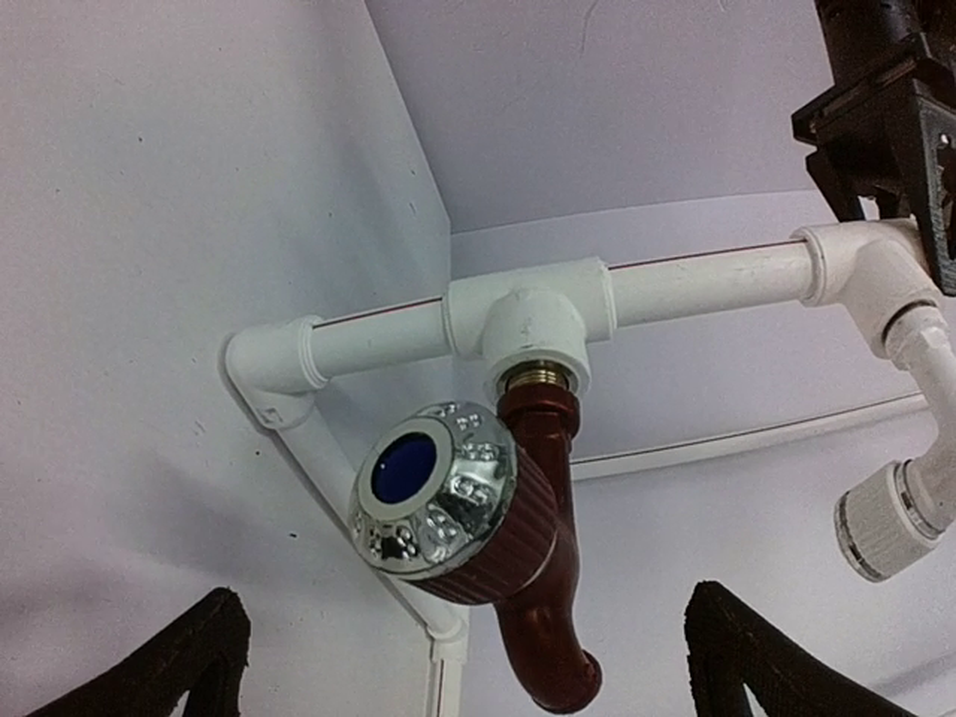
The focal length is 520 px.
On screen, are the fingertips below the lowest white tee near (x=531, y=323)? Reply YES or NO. YES.
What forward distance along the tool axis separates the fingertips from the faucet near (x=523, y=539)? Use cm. 0.7 centimetres.
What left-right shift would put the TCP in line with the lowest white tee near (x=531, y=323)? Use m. 0.020 metres to the right.
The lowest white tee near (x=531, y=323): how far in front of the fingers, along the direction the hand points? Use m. 0.100 metres.
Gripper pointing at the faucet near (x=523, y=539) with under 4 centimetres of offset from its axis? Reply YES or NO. YES.
